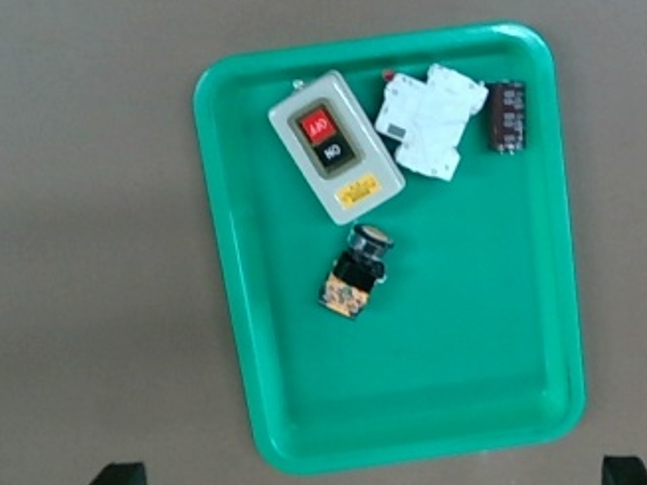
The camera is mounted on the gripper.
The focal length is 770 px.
| farther from camera (the spot at [412, 84] vs the spot at [406, 428]) | the spot at [406, 428] |
| Distance (the spot at [333, 50], the spot at [406, 428]) | 30.6 cm |
| which farther the spot at [40, 291] vs the spot at [333, 50] | the spot at [40, 291] |
| Euclidean distance the spot at [319, 202] to the spot at [228, 206] | 6.9 cm |
| distance from camera to the spot at [228, 206] | 58.1 cm |
